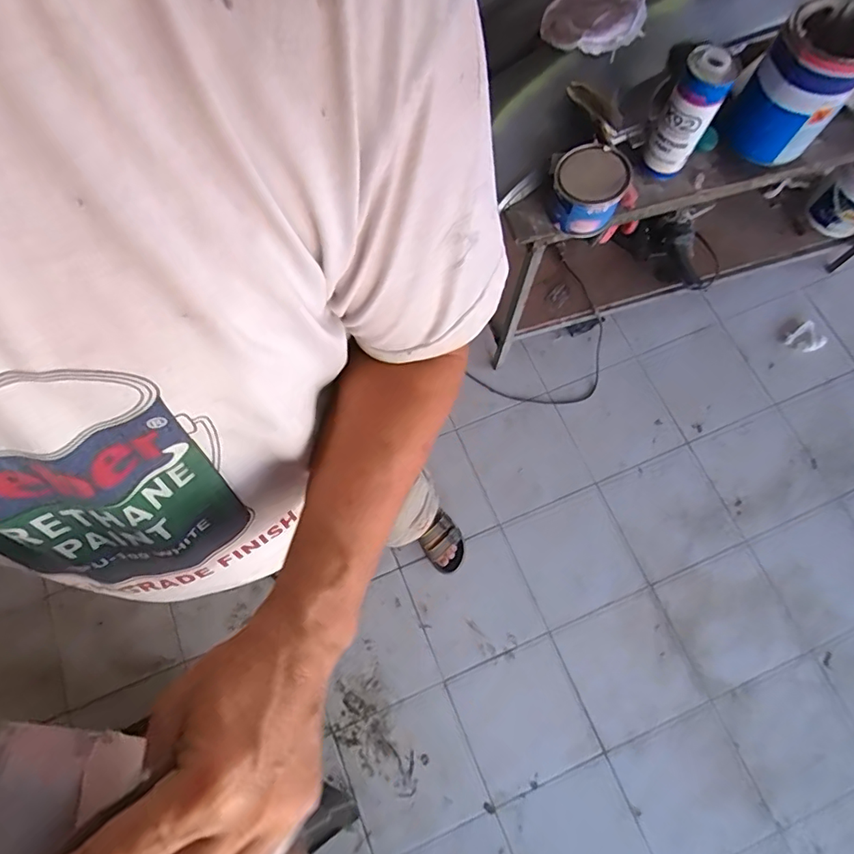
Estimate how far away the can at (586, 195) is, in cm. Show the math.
Edges: (590, 143), (590, 237)
True size ≈ 16.9 cm
Size in the image = 237 - 143 = 94 px
Focal length ≈ 500 px
Depth = focal length × true size / size in the image = 500 × 16.9 / 94 = 89.9 cm
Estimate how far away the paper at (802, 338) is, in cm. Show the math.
Edges: (785, 346), (813, 321)
True size ≈ 11.4 cm
Size in the image = √((813 - 785)² + (346 - 321)²) = 38 px
Depth = focal length × true size / size in the image = 500 × 11.4 / 38 = 150.0 cm
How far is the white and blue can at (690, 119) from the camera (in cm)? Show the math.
Edges: (722, 46), (657, 177)
True size ≈ 25.5 cm
Size in the image = √((722 - 657)² + (177 - 46)²) = 146 px
Depth = focal length × true size / size in the image = 500 × 25.5 / 146 = 87.3 cm
